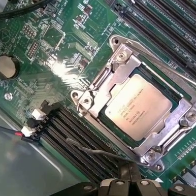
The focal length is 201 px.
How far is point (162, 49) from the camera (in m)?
0.147
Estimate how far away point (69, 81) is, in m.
0.174
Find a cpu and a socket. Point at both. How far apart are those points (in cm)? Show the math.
Cpu: at (138, 113), depth ≈ 15.7 cm
Socket: at (192, 117), depth ≈ 15.0 cm
Difference across the image ≈ 4.0 cm
Depth difference = 15.7 − 15.0 = 0.7 cm
Total distance = √(difference across the image² + depth difference²) = √(4.0² + 0.7²) = 4.1 cm
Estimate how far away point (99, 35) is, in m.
0.158
